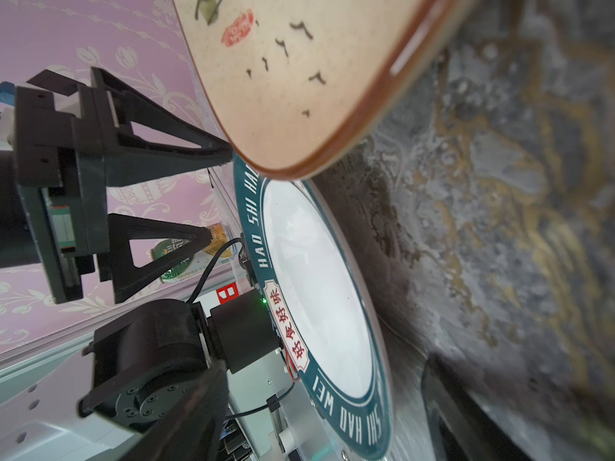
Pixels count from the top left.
forward end effector travel left to the round lettered plate near 309,278: 2.8 inches
the round lettered plate near 309,278 lateral offset from the gripper axis: left: 0.3 inches
